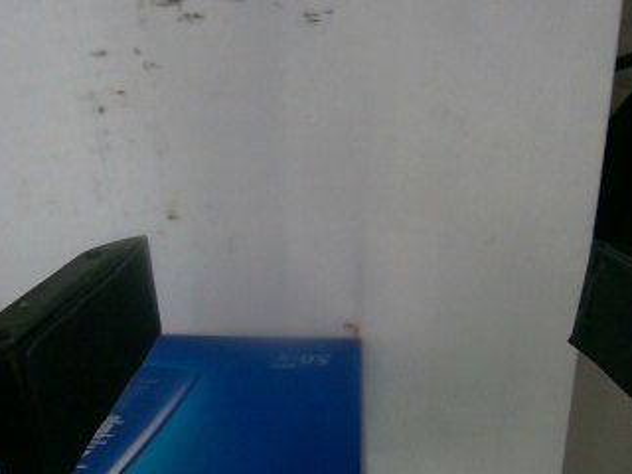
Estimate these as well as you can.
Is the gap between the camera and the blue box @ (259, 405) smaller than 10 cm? no
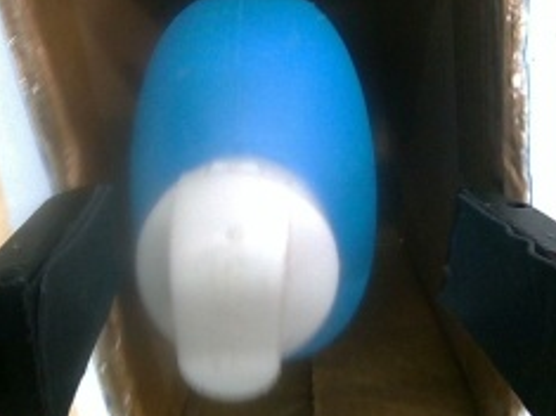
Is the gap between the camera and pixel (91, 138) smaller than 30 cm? yes
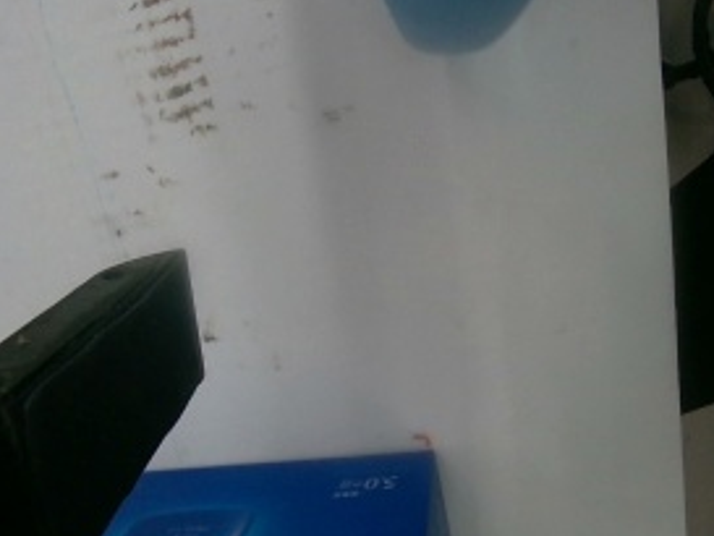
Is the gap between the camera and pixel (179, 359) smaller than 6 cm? no
